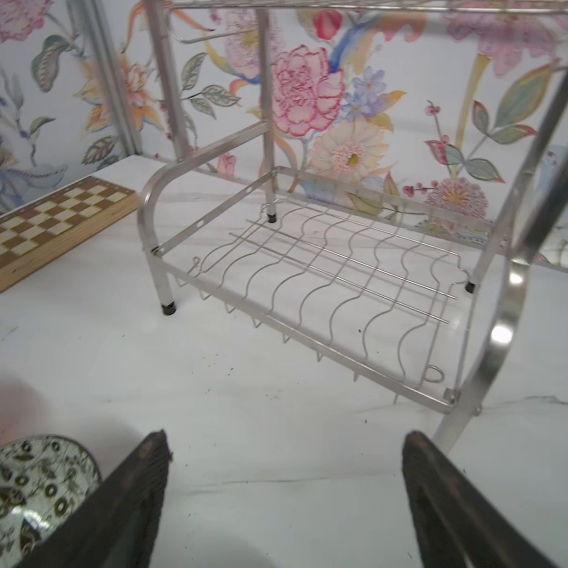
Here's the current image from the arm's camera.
(1) Move the end effector until it points at the floral bowl near (1, 507) — how far in each direction, sideways and vertical in cm?
Solution: left: 20.5, down: 15.7
(2) distance camera the floral bowl near (1, 507)
Answer in cm. Digits only.
Solution: 23.0
(3) Say whether the chrome dish rack near (326, 270) is less than 20 cm from the pincer tips.
Solution: no
